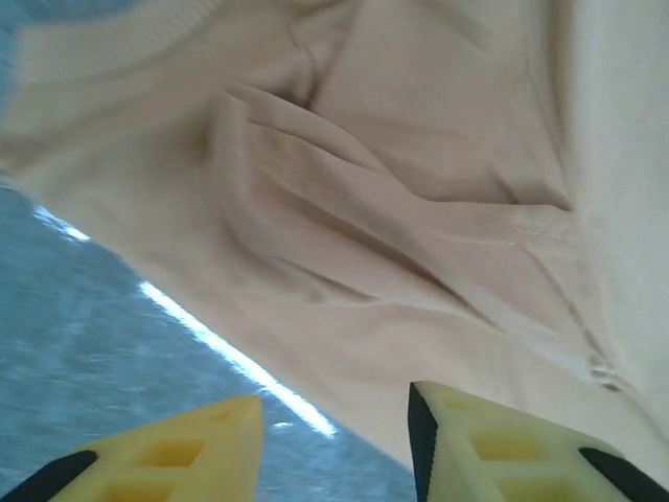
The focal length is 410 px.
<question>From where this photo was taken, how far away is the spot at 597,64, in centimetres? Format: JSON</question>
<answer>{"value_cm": 14.3}</answer>
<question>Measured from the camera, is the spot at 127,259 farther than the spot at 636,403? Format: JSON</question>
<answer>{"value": false}</answer>
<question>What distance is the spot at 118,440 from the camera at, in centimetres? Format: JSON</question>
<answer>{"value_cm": 6.9}</answer>
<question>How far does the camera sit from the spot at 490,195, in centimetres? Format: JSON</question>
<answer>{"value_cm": 15.1}</answer>
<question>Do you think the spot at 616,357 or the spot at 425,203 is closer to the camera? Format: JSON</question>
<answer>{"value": "spot at 425,203"}</answer>
